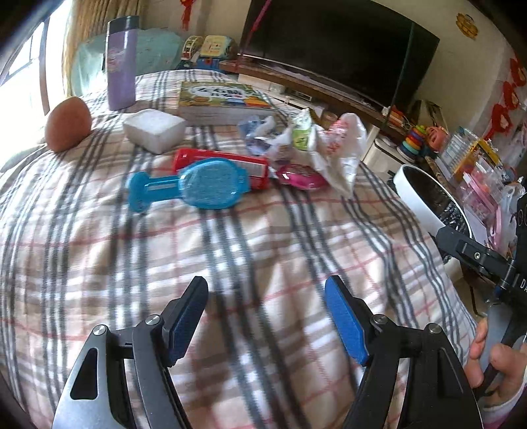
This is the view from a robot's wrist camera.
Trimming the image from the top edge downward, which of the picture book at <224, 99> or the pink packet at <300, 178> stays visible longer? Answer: the pink packet
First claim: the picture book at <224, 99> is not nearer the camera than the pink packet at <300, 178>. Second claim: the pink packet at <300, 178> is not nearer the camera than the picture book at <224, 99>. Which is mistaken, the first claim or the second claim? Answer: the second claim
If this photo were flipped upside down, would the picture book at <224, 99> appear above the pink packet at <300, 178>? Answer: no
